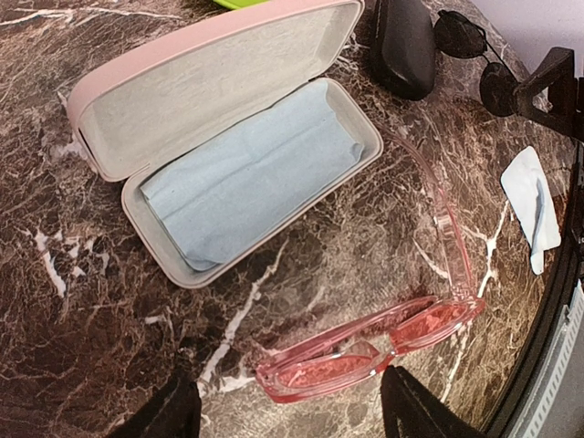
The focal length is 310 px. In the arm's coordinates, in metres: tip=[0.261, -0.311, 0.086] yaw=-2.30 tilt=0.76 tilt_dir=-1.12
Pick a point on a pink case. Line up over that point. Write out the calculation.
Pink case: at (197, 73)
Going straight down, the gripper lands at: (245, 354)
Gap right in the image ≈ -0.037 m
Gap up in the image ≈ 0.132 m
Image right, in the arm's axes = (cos(yaw), sin(yaw)) = (cos(-2.30), sin(-2.30)) = (-0.666, -0.746)
Image up, in the arm's axes = (-sin(yaw), cos(yaw)) = (0.746, -0.666)
Move = gap right * image right + gap up * image up = -0.037 * (-0.666, -0.746) + 0.132 * (0.746, -0.666) = (0.123, -0.060) m
Target = tip + move = (0.261, -0.311) + (0.123, -0.060) = (0.384, -0.371) m
Length of the move = sqrt(0.123^2 + (-0.060)^2) = 0.137 m
Lined up to begin with (within 0.02 m)? 0.137 >= 0.02, so no
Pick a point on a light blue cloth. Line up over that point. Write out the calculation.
Light blue cloth: at (228, 192)
Going straight down, the gripper lands at: (245, 354)
Gap right in the image ≈ -0.011 m
Gap up in the image ≈ 0.089 m
Image right, in the arm's axes = (cos(yaw), sin(yaw)) = (cos(-2.30), sin(-2.30)) = (-0.666, -0.746)
Image up, in the arm's axes = (-sin(yaw), cos(yaw)) = (0.746, -0.666)
Move = gap right * image right + gap up * image up = -0.011 * (-0.666, -0.746) + 0.089 * (0.746, -0.666) = (0.074, -0.051) m
Target = tip + move = (0.261, -0.311) + (0.074, -0.051) = (0.335, -0.362) m
Length of the move = sqrt(0.074^2 + (-0.051)^2) = 0.090 m
Lined up to begin with (within 0.02 m)? 0.090 >= 0.02, so no
